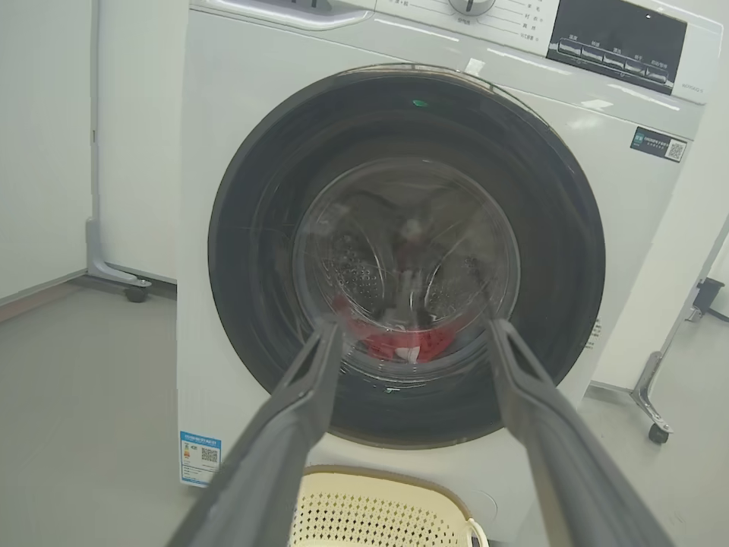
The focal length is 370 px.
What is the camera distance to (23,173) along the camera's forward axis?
938 mm

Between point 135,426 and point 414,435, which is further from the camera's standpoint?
point 135,426

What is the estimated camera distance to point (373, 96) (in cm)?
39.5

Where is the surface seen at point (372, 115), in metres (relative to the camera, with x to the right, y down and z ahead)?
(0.010, -0.170, 0.409)

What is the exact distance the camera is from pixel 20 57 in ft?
2.786

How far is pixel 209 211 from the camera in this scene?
0.500 m

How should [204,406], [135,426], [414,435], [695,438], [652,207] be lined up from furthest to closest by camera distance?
[695,438], [135,426], [204,406], [414,435], [652,207]

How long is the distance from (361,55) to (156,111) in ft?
2.794

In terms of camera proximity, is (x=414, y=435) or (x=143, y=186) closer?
(x=414, y=435)

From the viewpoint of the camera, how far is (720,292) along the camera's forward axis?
2572 mm

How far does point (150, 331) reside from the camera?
3.595ft

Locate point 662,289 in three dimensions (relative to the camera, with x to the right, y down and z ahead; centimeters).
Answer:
(89.0, 4.7, 100.8)

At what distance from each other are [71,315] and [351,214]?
1.003 m

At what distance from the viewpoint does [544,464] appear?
6.5 centimetres

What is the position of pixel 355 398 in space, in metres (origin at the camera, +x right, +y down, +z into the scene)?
(-0.012, 0.172, 0.511)

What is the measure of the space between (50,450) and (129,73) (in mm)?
889

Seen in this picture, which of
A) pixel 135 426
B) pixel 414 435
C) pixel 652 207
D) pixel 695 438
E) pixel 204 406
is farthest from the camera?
pixel 695 438

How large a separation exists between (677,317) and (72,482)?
1508mm

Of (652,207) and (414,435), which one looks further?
(414,435)

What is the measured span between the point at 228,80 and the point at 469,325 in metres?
0.429

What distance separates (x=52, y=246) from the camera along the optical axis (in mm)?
1072

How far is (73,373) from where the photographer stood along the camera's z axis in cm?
88.0

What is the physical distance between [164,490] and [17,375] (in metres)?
0.472
